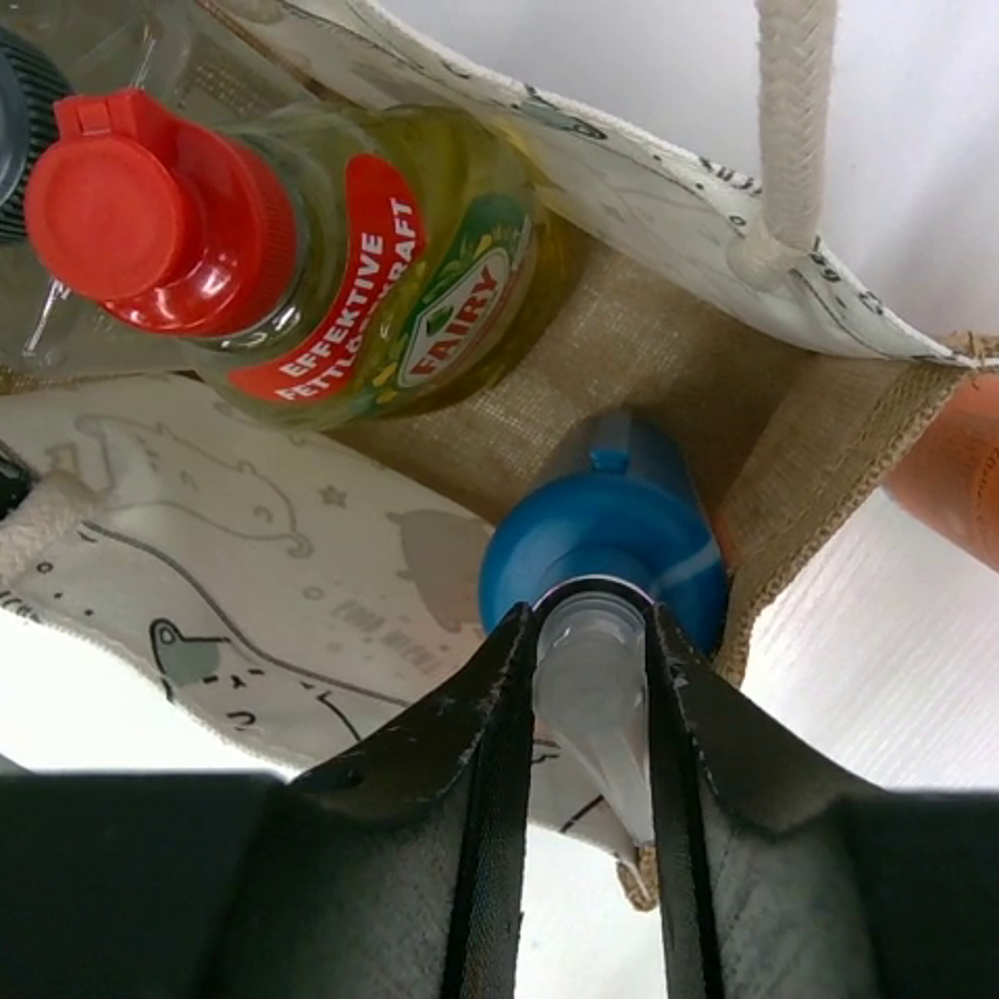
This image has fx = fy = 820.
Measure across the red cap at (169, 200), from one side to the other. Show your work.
Real span ≈ 2.8 cm
Edges: (110, 313), (207, 129)
Span in the image = √((207 - 110)² + (313 - 129)²) = 208 px
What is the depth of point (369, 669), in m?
0.197
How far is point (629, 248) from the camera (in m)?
0.264
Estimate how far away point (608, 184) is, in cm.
18.0
